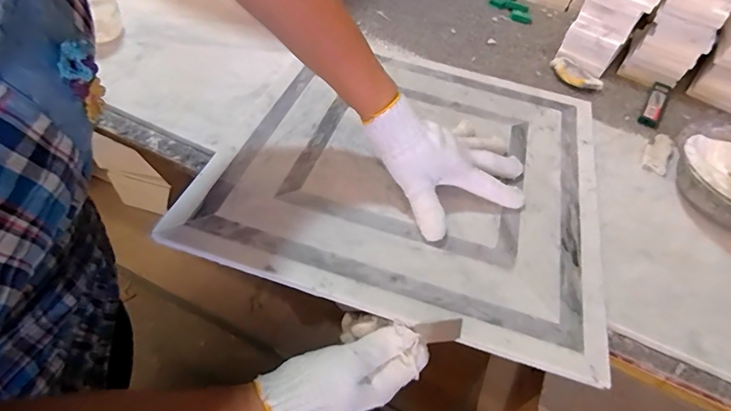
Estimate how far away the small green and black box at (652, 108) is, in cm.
63.1
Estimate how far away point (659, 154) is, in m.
0.537
